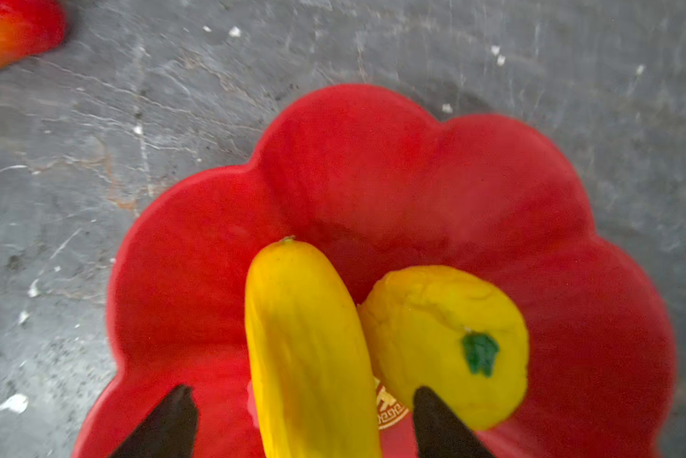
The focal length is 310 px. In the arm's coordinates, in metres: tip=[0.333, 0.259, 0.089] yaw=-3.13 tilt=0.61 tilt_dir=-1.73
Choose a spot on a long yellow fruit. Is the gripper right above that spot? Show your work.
Long yellow fruit: at (307, 338)
Where the gripper would land: (299, 371)
Gap right in the image: about 0.003 m
Gap up in the image: about 0.011 m
Image right, in the arm's axes = (cos(yaw), sin(yaw)) = (cos(-3.13), sin(-3.13)) = (-1.000, -0.012)
Image up, in the arm's axes = (-sin(yaw), cos(yaw)) = (0.012, -1.000)
Move = gap right * image right + gap up * image up = 0.003 * (-1.000, -0.012) + 0.011 * (0.012, -1.000) = (-0.003, -0.011) m
New position = tip + move = (0.333, 0.259) + (-0.003, -0.011) = (0.330, 0.248) m
Length of the move = sqrt((-0.003)^2 + (-0.011)^2) = 0.011 m
Lined up (within 0.02 m)? 0.011 < 0.02, so yes
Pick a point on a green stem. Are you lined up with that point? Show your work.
Green stem: at (482, 354)
Where the gripper would land: (299, 371)
Gap right in the image: about 0.066 m
Gap up in the image: about 0.006 m
Image right, in the arm's axes = (cos(yaw), sin(yaw)) = (cos(-3.13), sin(-3.13)) = (-1.000, -0.012)
Image up, in the arm's axes = (-sin(yaw), cos(yaw)) = (0.012, -1.000)
Move = gap right * image right + gap up * image up = 0.066 * (-1.000, -0.012) + 0.006 * (0.012, -1.000) = (-0.066, -0.007) m
New position = tip + move = (0.333, 0.259) + (-0.066, -0.007) = (0.267, 0.252) m
Length of the move = sqrt((-0.066)^2 + (-0.007)^2) = 0.066 m
Lined up (within 0.02 m)? 0.066 >= 0.02, so no
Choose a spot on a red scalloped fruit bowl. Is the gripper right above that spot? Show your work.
Red scalloped fruit bowl: at (358, 146)
Where the gripper would land: (299, 371)
Gap right in the image: about 0.029 m
Gap up in the image: about 0.089 m
Image right, in the arm's axes = (cos(yaw), sin(yaw)) = (cos(-3.13), sin(-3.13)) = (-1.000, -0.012)
Image up, in the arm's axes = (-sin(yaw), cos(yaw)) = (0.012, -1.000)
Move = gap right * image right + gap up * image up = 0.029 * (-1.000, -0.012) + 0.089 * (0.012, -1.000) = (-0.028, -0.089) m
New position = tip + move = (0.333, 0.259) + (-0.028, -0.089) = (0.305, 0.170) m
Length of the move = sqrt((-0.028)^2 + (-0.089)^2) = 0.093 m
Lined up (within 0.02 m)? 0.093 >= 0.02, so no
